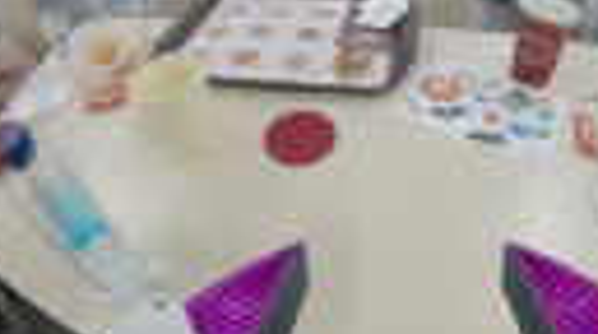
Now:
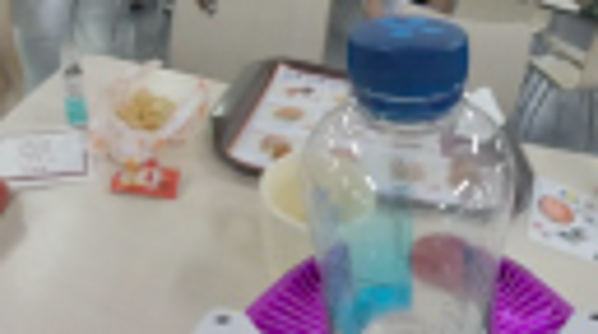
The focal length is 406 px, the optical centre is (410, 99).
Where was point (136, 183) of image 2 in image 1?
[98, 101]
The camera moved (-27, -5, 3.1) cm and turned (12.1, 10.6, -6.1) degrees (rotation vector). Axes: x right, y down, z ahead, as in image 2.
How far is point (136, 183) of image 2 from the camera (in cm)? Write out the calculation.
Same point in image 1: (98, 101)
Lens distortion: too large to triangulate
Depth by eye ≈ 35.3 cm
